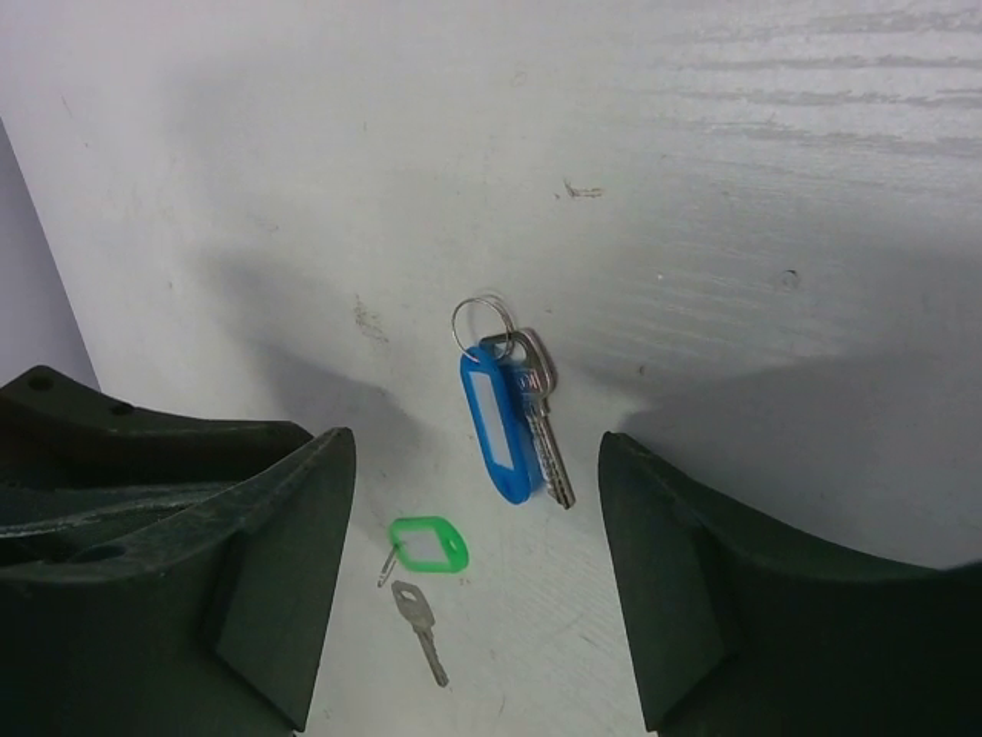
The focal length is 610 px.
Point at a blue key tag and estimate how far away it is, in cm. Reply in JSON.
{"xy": [510, 456], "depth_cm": 17.1}
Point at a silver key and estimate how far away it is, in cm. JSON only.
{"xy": [415, 607], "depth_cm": 26.2}
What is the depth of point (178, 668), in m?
0.063
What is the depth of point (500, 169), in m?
0.143
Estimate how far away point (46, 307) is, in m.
0.578
